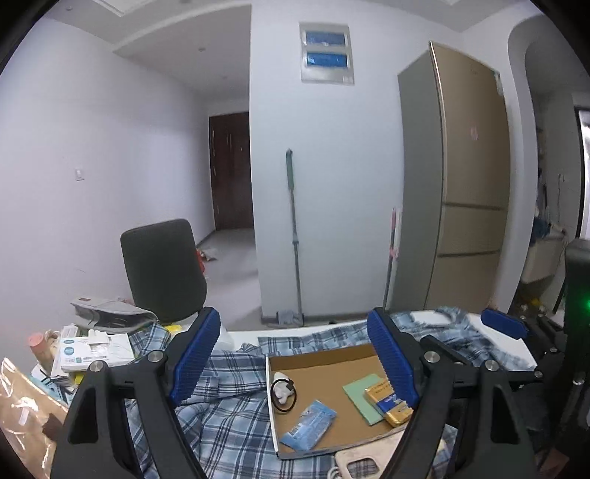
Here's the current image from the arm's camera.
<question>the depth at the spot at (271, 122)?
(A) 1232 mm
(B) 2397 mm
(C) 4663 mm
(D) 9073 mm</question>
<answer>A</answer>
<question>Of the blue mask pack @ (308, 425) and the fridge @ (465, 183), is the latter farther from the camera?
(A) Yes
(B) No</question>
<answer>A</answer>
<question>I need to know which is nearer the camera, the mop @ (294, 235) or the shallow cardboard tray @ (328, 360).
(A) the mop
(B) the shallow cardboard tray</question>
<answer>B</answer>
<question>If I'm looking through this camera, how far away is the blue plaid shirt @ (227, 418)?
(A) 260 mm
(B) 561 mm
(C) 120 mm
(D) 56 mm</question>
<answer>A</answer>
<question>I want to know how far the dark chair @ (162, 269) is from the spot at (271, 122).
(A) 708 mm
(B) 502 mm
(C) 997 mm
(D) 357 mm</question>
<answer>C</answer>
